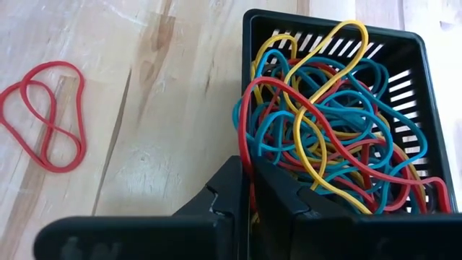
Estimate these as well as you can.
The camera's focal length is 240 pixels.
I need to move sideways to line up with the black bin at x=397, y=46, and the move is 95 mm right.
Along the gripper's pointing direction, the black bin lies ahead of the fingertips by 61 mm.
